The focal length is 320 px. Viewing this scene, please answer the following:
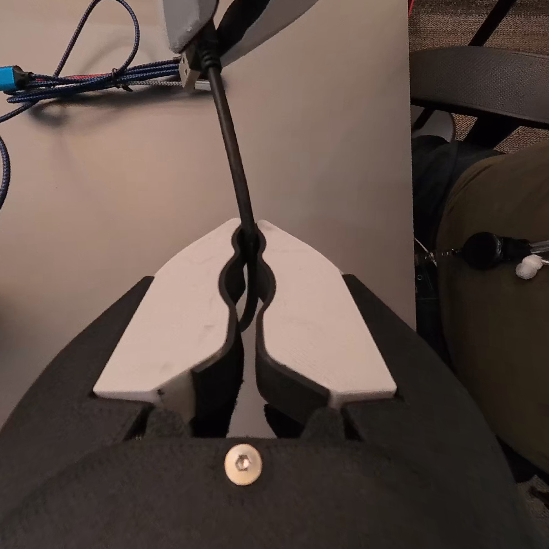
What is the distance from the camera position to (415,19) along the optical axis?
1.062 m

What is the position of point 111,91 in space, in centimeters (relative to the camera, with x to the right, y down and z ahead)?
(-14.1, -15.9, 24.7)

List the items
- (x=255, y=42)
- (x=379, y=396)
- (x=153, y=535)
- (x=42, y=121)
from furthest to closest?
(x=42, y=121)
(x=255, y=42)
(x=379, y=396)
(x=153, y=535)

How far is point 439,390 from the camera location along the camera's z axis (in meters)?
0.069

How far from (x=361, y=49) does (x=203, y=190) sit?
0.185m

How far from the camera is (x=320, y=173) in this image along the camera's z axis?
248 mm

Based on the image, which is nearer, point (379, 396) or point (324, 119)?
point (379, 396)

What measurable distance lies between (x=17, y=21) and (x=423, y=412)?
0.412 metres

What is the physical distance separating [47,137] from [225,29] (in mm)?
215

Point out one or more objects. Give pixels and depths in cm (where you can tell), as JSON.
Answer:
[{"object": "black cable", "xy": [231, 145]}, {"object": "dark chair", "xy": [500, 88], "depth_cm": 38.2}, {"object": "pale table", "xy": [80, 173], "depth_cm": 23.9}]

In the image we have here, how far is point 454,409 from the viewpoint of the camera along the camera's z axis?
0.067 m

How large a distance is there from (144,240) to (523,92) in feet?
1.551

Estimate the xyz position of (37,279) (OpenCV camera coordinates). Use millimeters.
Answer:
(-181, 2, 229)

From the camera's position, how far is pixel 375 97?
0.257 meters

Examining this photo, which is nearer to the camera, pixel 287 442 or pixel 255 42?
pixel 287 442

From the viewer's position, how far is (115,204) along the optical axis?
23.8cm

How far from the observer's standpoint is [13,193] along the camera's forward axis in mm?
235

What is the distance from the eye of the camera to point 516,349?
274mm
